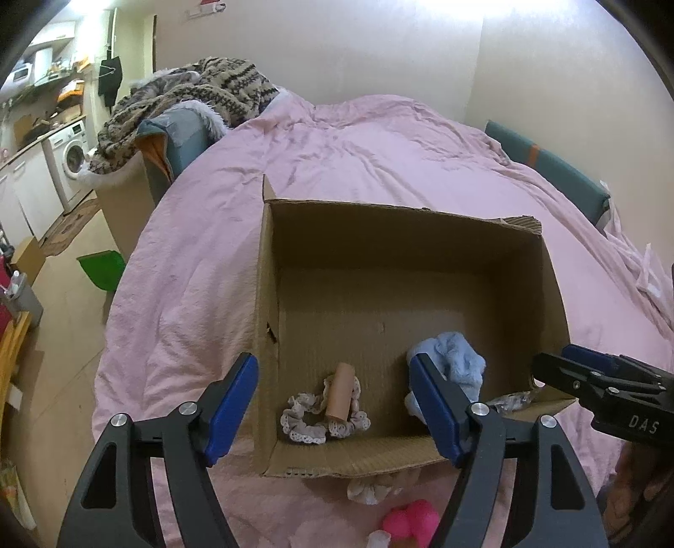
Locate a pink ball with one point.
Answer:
[411, 521]

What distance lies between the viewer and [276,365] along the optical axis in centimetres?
21.7

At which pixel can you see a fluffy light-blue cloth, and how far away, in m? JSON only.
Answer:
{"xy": [457, 365], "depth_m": 0.206}

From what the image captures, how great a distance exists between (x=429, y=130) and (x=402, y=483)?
1361 mm

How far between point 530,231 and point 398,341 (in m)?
0.187

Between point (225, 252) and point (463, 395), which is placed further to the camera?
point (225, 252)

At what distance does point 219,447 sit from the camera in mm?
65

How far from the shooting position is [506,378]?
24.7 centimetres

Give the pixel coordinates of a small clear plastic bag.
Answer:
[510,399]

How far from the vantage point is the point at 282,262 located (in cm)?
25.8

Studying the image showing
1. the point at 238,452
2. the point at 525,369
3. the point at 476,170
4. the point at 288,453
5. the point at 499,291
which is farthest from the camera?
the point at 476,170

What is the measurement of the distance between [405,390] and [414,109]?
149.3 cm

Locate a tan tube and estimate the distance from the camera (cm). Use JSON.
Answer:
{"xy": [342, 390], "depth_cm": 21.0}

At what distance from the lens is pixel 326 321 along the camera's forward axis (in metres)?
0.256

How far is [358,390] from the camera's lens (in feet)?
0.750

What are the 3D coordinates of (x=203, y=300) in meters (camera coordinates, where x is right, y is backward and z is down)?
(-0.156, -0.283, 0.017)

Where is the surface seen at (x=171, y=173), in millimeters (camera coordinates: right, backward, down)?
(-302, -380, -209)

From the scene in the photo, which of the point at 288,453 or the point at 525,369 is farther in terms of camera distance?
the point at 525,369

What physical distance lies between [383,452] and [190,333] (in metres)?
0.227

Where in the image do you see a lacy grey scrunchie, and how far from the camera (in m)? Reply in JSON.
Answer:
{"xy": [300, 425], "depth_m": 0.198}

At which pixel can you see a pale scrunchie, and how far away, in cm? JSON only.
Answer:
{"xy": [373, 491], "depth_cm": 14.8}

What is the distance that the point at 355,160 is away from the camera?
29.73 inches

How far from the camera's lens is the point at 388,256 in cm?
25.9
